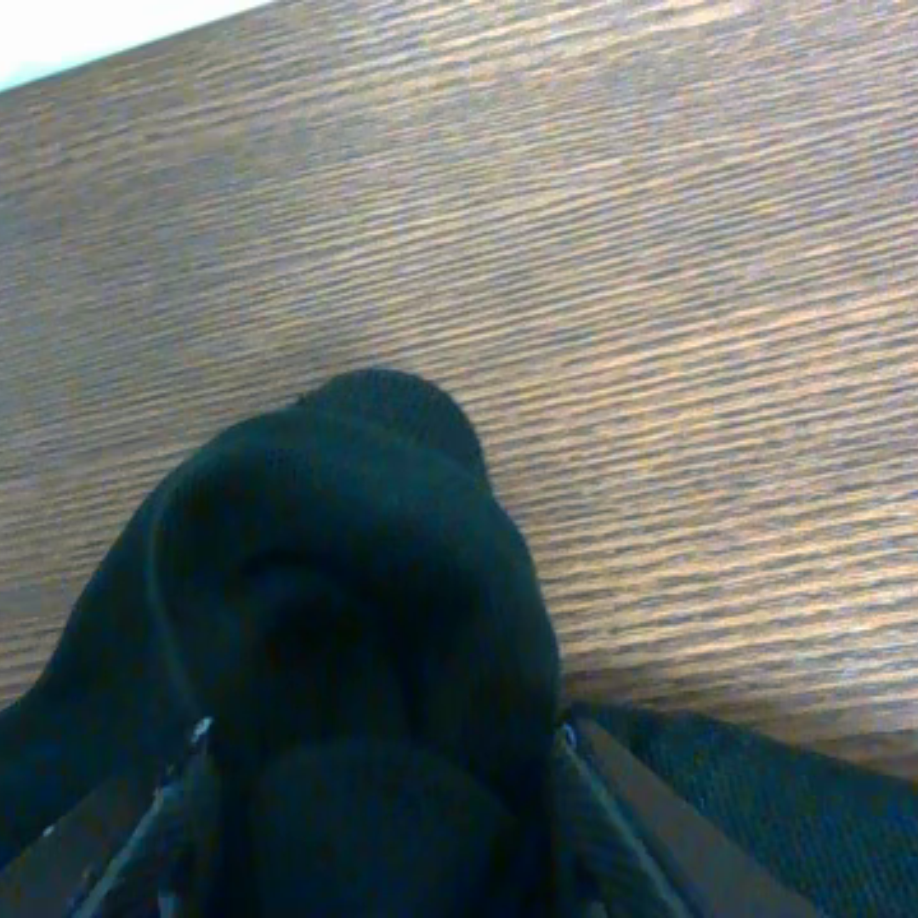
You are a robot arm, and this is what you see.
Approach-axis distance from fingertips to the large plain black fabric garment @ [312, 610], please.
2.0 cm
